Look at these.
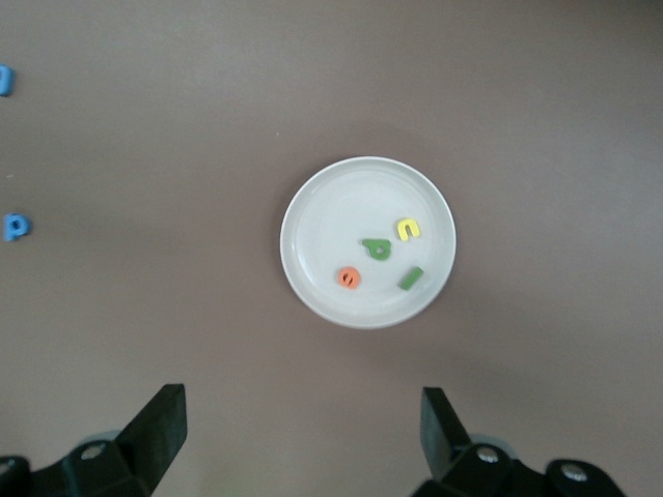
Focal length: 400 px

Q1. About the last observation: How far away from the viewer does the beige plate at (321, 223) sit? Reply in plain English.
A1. It's 46.8 cm away.

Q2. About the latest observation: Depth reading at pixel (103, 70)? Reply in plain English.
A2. I'd say 44.5 cm.

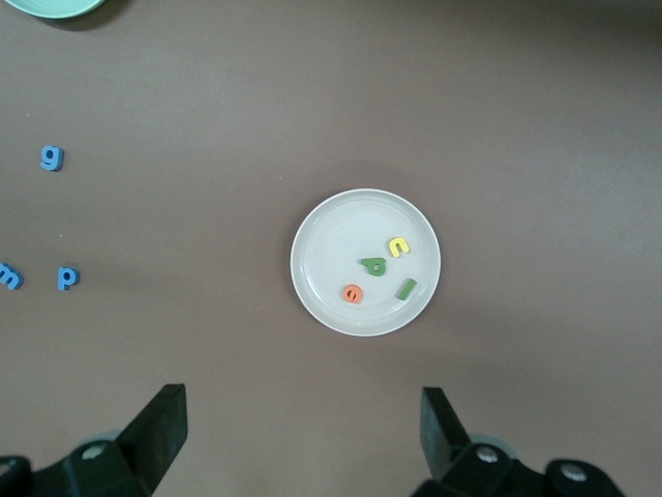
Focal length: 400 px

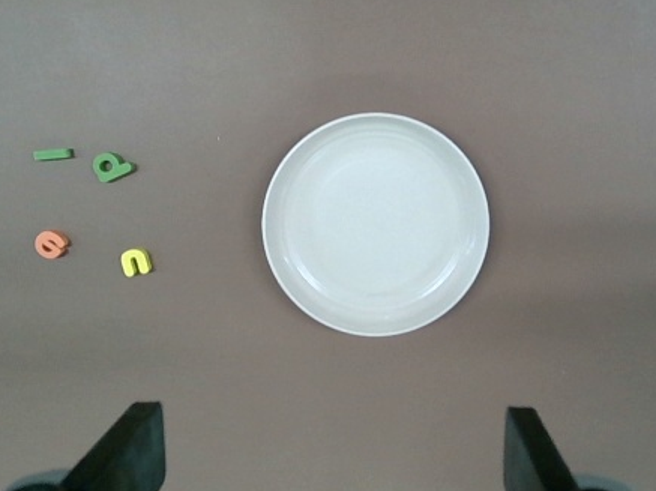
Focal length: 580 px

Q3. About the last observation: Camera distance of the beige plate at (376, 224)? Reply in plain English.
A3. Roughly 52.5 cm.

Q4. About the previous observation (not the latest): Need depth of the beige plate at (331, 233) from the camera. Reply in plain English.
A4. 54.2 cm, roughly.

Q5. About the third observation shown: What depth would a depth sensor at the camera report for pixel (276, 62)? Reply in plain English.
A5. Around 50.6 cm.

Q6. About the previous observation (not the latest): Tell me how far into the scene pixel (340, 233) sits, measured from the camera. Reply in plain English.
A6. Close to 54.2 cm.

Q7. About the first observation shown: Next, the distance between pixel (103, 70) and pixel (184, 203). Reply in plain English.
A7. They're about 16.9 cm apart.

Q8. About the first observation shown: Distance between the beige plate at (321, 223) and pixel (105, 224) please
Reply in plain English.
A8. It's about 26.4 cm.

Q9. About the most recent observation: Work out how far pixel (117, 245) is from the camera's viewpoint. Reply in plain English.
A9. 55.7 cm.

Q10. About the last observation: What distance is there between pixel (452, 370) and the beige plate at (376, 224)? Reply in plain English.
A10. Close to 16.0 cm.

